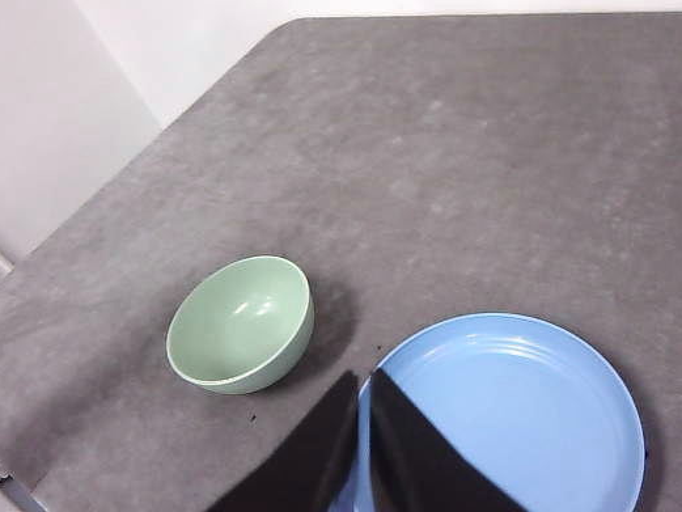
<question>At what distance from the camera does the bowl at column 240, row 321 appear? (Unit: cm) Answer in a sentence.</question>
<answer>The depth is 59.0 centimeters.</answer>
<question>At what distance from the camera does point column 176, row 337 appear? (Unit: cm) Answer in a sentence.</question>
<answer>The depth is 55.1 centimeters.</answer>
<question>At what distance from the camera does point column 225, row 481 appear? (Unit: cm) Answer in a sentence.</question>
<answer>The depth is 47.8 centimeters.</answer>
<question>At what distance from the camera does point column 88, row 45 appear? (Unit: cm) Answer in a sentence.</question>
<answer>The depth is 135.3 centimeters.</answer>
